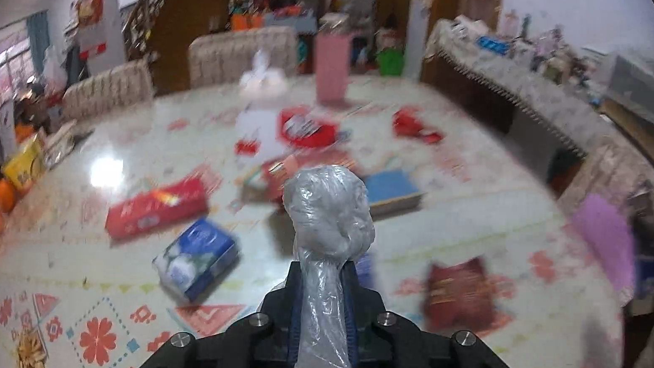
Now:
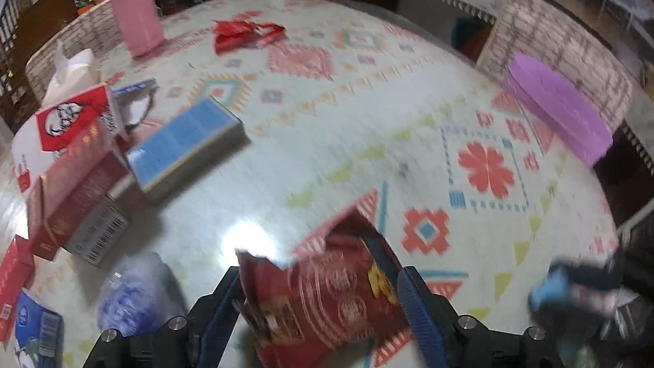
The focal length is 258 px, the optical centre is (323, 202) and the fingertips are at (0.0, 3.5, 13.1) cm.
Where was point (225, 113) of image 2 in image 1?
[415, 185]
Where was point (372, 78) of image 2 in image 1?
[493, 192]
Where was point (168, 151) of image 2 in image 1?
[378, 191]
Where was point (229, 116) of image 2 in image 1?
[417, 188]
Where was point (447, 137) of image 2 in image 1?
[529, 243]
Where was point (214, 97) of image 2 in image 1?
[401, 170]
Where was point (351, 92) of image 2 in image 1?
[479, 198]
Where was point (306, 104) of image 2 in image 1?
[453, 197]
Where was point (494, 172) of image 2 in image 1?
[550, 271]
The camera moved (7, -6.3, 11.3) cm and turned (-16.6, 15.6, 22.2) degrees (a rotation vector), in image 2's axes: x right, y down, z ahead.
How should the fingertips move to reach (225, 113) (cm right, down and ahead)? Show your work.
Same point in image 1: (415, 185)
Lens distortion: too large to triangulate
Depth by eye ~ 17.1 cm
Right of the camera ~ -7.1 cm
Down from the camera ~ -6.5 cm
Offset = (right, down, depth) - fingertips = (-7.1, -6.5, 17.1) - (0.0, 3.5, 13.1) = (-7.1, -10.0, 4.0) cm
Between the fingers? no
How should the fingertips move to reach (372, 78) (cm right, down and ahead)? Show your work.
Same point in image 1: (493, 192)
Lens distortion: too large to triangulate
Depth by eye ~ 22.5 cm
Right of the camera ~ 4.8 cm
Down from the camera ~ -11.9 cm
Offset = (right, down, depth) - fingertips = (4.8, -11.9, 22.5) - (0.0, 3.5, 13.1) = (4.8, -15.4, 9.4) cm
Between the fingers? no
